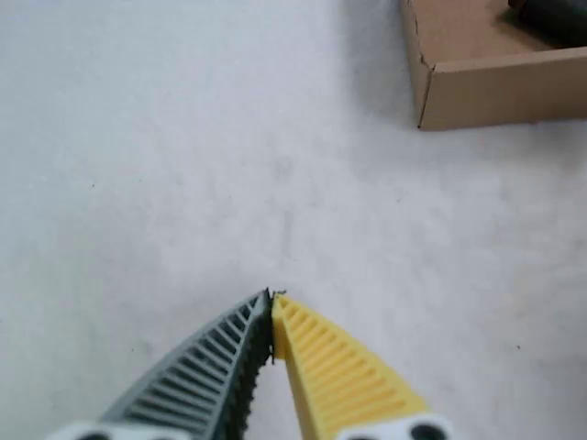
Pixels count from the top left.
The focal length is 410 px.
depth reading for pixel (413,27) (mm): 186
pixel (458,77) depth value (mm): 158
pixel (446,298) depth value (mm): 160
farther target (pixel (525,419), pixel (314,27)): pixel (314,27)
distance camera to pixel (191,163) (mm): 201
